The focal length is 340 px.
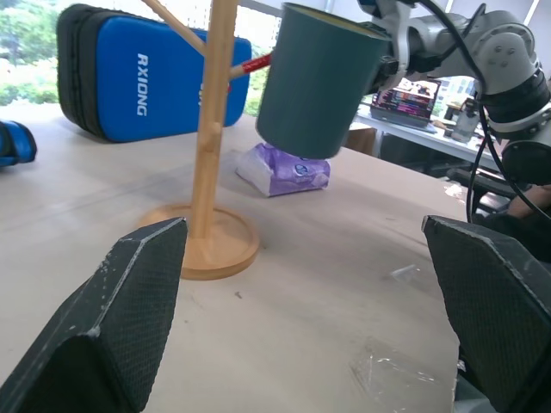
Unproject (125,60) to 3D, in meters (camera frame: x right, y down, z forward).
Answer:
(-0.206, -0.203, 0.457)

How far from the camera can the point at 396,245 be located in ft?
1.318

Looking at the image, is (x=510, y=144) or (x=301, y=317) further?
(x=510, y=144)

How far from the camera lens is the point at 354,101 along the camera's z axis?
0.279 metres

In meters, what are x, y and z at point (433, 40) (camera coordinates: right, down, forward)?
(0.162, -0.174, 0.344)

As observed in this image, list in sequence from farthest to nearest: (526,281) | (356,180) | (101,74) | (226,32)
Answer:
(356,180) → (101,74) → (226,32) → (526,281)

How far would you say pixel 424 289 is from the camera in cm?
33.4

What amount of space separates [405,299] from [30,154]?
0.442 m

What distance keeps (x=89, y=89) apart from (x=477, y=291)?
51.9 cm

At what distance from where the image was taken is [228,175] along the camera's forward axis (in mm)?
491

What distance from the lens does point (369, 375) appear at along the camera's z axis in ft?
0.758

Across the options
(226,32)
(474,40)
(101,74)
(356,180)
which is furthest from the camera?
(356,180)

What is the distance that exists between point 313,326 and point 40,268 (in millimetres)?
218

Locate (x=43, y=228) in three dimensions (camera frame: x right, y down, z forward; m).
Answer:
(-0.211, 0.018, 0.304)

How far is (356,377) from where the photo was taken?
0.747 feet

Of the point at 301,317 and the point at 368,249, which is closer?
the point at 301,317

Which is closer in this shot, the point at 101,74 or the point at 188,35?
the point at 188,35

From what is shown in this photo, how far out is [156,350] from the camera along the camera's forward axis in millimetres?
75

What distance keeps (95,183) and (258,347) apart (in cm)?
28.9

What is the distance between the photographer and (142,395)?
0.222ft

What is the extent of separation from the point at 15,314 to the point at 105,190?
7.73 inches

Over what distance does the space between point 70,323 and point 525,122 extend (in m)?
0.437

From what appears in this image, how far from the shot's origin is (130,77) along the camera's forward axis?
1.560 feet
